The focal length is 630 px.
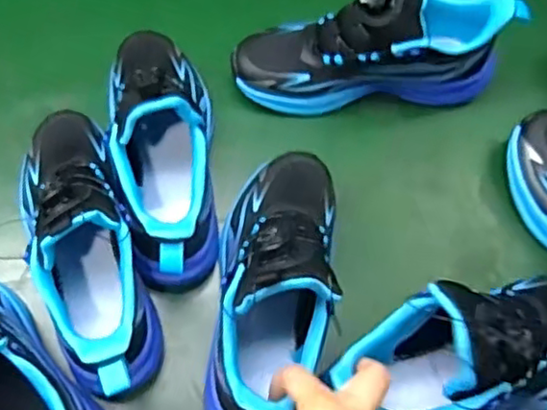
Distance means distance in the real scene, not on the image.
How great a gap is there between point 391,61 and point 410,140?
0.101m

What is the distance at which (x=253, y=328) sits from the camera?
509mm

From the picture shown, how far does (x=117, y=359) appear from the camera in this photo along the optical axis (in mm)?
411

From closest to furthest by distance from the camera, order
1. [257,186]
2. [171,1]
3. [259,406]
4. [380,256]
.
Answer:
[259,406] < [257,186] < [380,256] < [171,1]

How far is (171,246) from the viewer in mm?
447

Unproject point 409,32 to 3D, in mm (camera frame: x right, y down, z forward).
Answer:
(108, -142, 529)

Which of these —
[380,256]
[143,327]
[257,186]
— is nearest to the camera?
[143,327]

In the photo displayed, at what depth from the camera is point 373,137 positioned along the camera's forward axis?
625 mm

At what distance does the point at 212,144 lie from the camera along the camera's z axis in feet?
1.958

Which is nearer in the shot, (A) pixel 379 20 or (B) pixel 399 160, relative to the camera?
(A) pixel 379 20

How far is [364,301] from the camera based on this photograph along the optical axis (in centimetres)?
57.6

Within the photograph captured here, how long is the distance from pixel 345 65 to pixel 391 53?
0.039 metres

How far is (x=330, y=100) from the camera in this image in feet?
1.939

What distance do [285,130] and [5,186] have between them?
0.271 meters

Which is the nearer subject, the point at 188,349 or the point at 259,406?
the point at 259,406

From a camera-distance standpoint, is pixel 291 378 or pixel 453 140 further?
pixel 453 140

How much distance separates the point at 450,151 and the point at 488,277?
119 mm

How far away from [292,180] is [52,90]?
26.1 cm

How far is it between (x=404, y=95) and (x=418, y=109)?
0.034 m

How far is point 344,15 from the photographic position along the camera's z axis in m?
0.546

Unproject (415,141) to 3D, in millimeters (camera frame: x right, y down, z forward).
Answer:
(130, -62, 625)

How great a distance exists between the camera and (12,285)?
20.36 inches

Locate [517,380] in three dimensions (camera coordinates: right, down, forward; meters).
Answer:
(0.148, 0.106, 0.450)
